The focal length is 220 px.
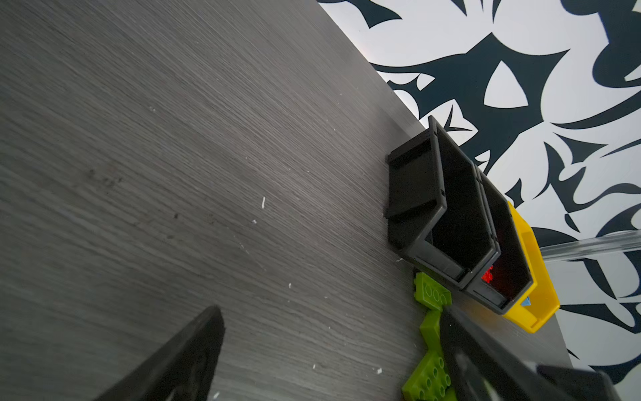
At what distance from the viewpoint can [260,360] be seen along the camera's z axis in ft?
0.496

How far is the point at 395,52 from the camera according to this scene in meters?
0.473

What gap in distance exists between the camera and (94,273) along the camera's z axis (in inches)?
4.65

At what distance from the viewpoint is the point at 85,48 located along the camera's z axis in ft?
0.499

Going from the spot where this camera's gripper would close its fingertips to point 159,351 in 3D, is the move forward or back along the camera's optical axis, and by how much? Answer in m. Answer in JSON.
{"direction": "back", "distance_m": 0.027}

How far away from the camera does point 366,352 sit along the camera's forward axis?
20.5 centimetres

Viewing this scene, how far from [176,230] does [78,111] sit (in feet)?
0.291

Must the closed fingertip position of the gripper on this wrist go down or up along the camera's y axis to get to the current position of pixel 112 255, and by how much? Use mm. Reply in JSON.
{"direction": "up", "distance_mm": 18}

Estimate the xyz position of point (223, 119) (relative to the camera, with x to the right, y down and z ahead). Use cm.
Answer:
(-9.3, -6.0, 19.9)

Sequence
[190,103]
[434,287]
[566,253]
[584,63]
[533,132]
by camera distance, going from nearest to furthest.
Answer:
[190,103]
[434,287]
[584,63]
[533,132]
[566,253]

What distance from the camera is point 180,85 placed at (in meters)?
0.185

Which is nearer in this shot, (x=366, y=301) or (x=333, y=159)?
(x=366, y=301)

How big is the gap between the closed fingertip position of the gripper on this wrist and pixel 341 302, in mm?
123

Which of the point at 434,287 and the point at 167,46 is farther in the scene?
the point at 434,287

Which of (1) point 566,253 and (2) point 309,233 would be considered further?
(1) point 566,253

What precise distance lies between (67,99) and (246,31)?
0.184m

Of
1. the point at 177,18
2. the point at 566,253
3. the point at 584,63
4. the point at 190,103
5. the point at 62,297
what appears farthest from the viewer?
the point at 566,253

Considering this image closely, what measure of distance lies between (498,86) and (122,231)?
626 mm

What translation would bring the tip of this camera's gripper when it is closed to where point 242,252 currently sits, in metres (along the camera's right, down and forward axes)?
(-0.063, -0.008, 0.075)

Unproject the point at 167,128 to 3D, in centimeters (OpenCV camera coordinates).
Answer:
(-12.0, -4.4, 16.6)

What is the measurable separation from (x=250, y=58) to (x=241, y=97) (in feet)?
0.187

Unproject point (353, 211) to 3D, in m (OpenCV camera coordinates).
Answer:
(0.030, 0.021, 0.263)

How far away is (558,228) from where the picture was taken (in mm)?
678

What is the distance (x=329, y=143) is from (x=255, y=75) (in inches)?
4.28

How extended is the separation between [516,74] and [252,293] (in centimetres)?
59.1

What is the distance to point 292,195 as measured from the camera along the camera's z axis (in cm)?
21.6

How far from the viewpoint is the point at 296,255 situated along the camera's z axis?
0.644 ft
